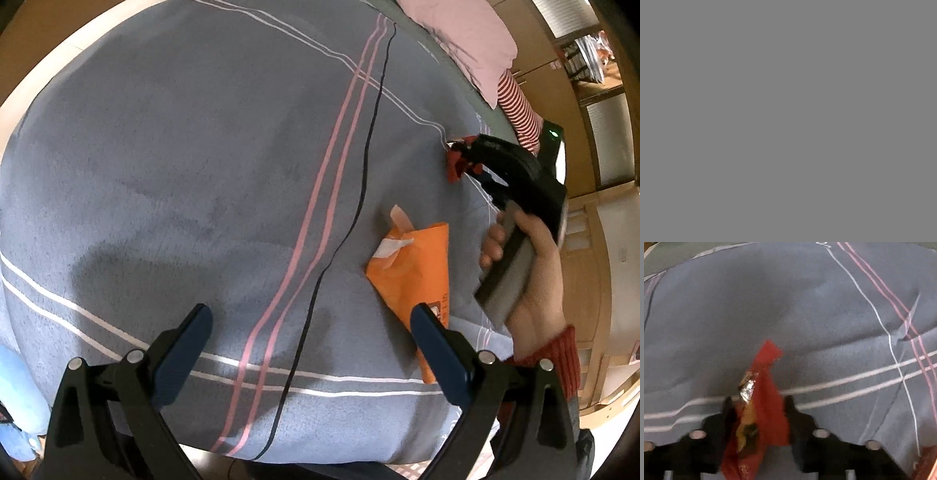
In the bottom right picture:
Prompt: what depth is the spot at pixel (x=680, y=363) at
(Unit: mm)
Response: Roughly 155mm.

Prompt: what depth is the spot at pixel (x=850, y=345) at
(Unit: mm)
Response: Roughly 159mm.

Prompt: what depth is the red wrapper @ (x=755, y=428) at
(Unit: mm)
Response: Roughly 104mm.

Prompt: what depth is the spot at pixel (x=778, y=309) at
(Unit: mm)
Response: Roughly 182mm.

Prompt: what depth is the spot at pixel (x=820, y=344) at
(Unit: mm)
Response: Roughly 161mm.

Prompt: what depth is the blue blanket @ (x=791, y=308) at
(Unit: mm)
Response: Roughly 182mm.

